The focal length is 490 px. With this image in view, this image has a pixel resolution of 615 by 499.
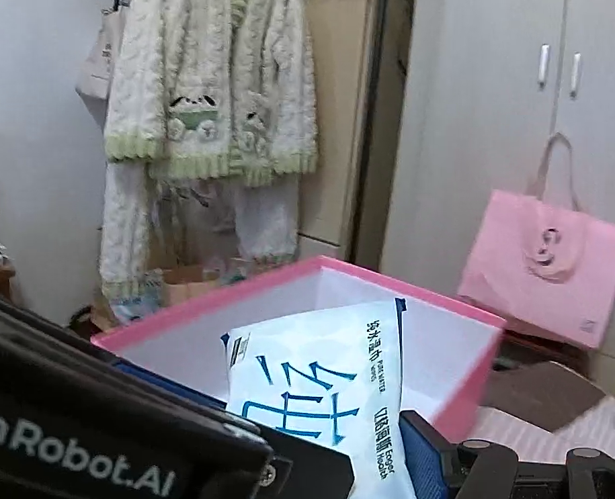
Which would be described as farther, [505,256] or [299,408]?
[505,256]

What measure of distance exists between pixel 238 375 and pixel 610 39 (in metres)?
1.10

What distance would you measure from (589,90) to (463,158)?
33.7 cm

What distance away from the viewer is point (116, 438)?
6.7 cm

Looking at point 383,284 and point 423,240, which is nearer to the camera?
point 383,284

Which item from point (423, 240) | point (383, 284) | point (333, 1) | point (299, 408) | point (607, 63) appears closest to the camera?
point (299, 408)

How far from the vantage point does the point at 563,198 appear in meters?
0.99

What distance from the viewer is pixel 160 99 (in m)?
1.02

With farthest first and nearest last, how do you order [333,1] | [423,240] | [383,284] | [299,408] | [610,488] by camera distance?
1. [333,1]
2. [423,240]
3. [383,284]
4. [299,408]
5. [610,488]

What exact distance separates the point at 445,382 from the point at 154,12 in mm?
944

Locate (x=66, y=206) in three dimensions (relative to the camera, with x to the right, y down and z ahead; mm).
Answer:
(-803, -162, 1545)

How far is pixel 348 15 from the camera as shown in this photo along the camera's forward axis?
4.159ft

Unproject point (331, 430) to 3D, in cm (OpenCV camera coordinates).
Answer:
(0.7, 5.1, 13.4)

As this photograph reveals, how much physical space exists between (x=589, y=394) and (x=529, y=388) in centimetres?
9.3

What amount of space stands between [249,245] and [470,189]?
0.66 metres

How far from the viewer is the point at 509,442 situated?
42.5 centimetres

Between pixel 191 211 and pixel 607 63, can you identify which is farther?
pixel 191 211

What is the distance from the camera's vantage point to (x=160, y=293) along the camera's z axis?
1.33 meters

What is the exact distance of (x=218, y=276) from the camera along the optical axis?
1359 millimetres

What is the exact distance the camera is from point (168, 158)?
3.585 feet

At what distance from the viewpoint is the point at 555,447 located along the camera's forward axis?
42.2 centimetres

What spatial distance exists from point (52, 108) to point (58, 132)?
3.35 inches

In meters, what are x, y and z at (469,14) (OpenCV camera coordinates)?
(0.366, -0.547, 1.017)
